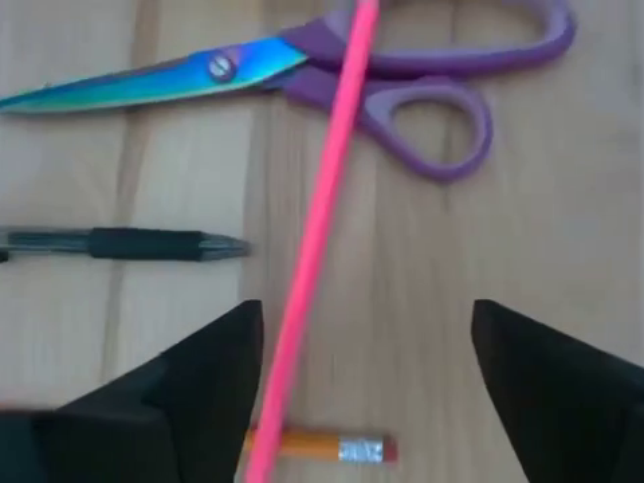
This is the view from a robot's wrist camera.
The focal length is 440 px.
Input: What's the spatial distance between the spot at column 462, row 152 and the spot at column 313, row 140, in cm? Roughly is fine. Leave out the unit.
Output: 5
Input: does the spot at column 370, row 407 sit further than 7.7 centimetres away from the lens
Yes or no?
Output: yes
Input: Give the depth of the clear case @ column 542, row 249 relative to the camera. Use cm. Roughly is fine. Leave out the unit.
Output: not visible
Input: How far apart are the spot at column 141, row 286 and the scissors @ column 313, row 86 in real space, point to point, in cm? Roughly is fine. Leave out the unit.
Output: 9
